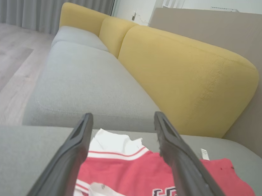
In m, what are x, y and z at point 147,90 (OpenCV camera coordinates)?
(0.098, -0.046, 0.966)

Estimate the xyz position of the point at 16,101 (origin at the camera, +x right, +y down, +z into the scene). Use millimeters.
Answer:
(-755, 20, 971)

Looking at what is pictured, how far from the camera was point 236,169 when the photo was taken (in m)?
0.45

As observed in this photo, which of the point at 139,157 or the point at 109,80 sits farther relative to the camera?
the point at 109,80

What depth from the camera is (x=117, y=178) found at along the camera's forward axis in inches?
11.10

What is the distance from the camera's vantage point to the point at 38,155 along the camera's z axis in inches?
11.09

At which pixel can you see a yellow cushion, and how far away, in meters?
(189,78), 0.683 meters

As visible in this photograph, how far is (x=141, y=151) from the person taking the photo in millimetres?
363

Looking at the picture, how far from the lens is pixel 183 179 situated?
64 mm

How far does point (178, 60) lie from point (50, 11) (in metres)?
3.19

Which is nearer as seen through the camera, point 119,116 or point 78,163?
point 78,163

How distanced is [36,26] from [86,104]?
3.31 meters

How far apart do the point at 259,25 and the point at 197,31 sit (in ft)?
1.33

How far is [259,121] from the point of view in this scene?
703 mm

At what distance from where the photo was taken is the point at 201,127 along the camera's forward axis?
0.69 m

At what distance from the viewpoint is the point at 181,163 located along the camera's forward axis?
70 mm

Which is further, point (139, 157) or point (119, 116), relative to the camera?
point (119, 116)

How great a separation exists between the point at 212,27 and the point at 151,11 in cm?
94.0
